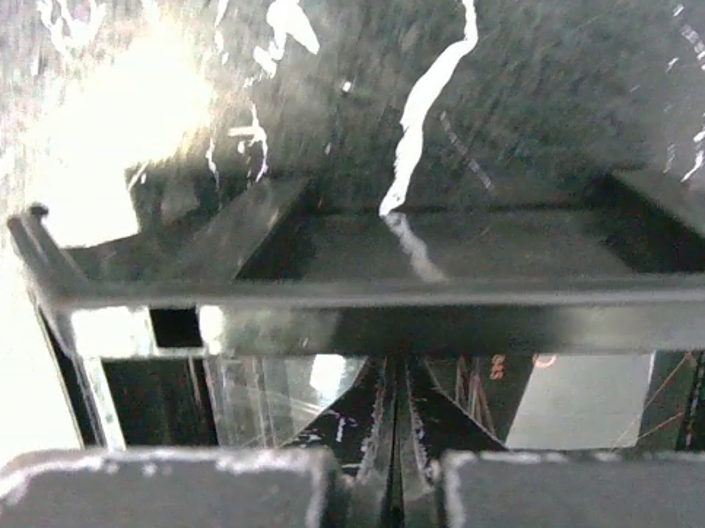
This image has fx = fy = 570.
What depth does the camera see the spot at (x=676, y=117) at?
13.7 cm
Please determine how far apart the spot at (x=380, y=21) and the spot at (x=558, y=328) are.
9.3 cm
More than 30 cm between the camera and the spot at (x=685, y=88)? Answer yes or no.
no
